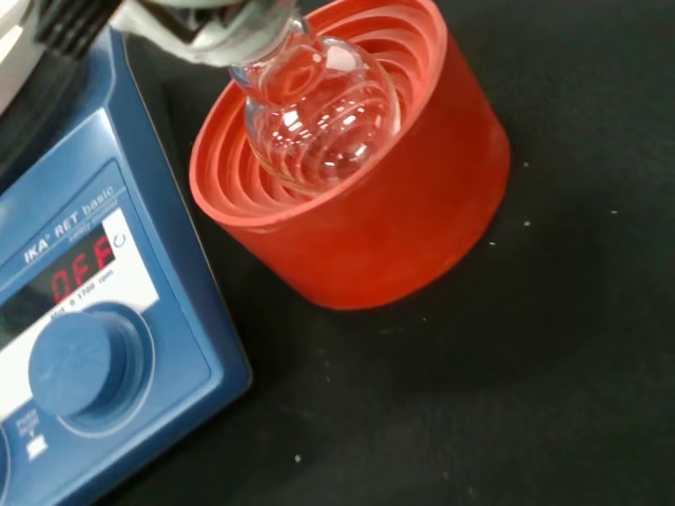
[request] depth from camera for the red ribbed stand at pixel x=364, y=201
[reply] 17.1 cm
[request] Distance of the round-bottom flask at pixel x=316, y=111 from the lens?
[reply] 18.7 cm
[request] how far away is pixel x=379, y=296 from the camera in this shot
[reply] 20.0 cm
[request] How far away does pixel x=212, y=283 sit from the point where this was shot?
[reply] 21.8 cm
